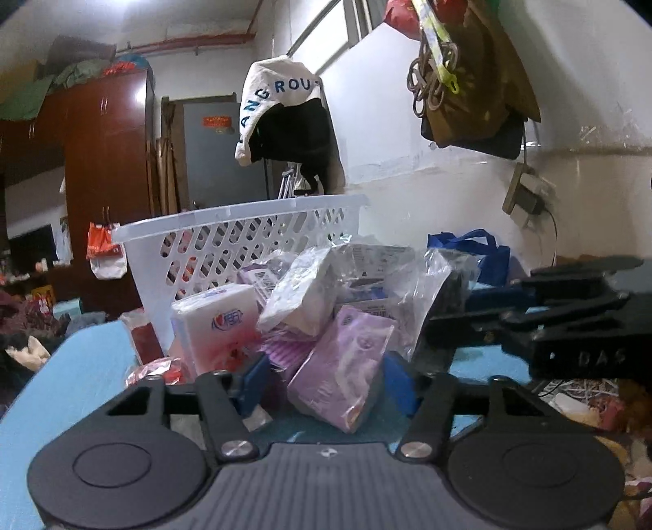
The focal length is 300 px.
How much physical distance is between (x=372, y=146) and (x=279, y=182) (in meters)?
1.69

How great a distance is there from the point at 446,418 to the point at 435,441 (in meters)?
0.01

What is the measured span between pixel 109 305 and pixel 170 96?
6.909 feet

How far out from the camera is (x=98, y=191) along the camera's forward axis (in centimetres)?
184.7

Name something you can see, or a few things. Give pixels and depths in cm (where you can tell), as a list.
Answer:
- white slotted basket (245,232): 27.2 cm
- blue table (82,367): 24.2 cm
- blue bag (485,253)
- hat (285,118): 132.7 cm
- purple tissue pack (342,367): 14.3 cm

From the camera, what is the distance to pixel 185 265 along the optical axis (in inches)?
9.88

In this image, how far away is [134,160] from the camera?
192.5 cm

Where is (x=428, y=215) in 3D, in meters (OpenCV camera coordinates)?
(0.346, -0.248, 0.960)

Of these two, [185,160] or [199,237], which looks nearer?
[199,237]

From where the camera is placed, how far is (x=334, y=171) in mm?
1486

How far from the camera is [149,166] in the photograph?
2047 millimetres

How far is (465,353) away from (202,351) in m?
0.19

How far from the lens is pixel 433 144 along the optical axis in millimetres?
853

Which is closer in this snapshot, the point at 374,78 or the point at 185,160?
the point at 374,78

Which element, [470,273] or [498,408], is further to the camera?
[470,273]

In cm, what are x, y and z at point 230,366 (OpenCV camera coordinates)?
(-5.9, 4.7, 17.8)

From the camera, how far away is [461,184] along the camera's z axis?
0.80m

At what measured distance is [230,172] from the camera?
2591mm
